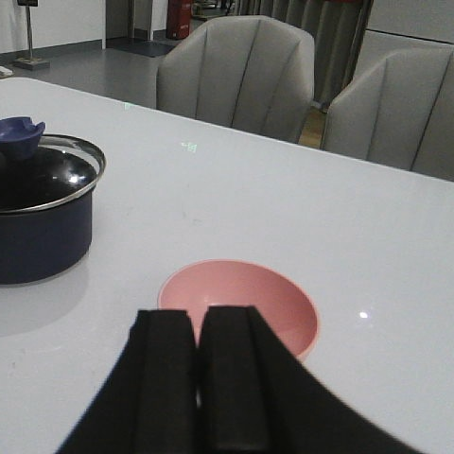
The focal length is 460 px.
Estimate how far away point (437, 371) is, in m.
0.429
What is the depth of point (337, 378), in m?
0.408
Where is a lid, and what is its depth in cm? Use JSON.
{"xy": [47, 174], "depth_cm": 48.4}
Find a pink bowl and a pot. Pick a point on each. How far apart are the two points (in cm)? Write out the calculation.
Pink bowl: pixel (209, 283), depth ≈ 44.4 cm
Pot: pixel (11, 222), depth ≈ 43.4 cm
Offset across the image ≈ 19.3 cm
Depth offset = 44.4 − 43.4 = 1.0 cm
Total distance = √(offset across the image² + depth offset²) = √(19.3² + 1.0²) = 19.3 cm
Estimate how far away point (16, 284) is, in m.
0.476
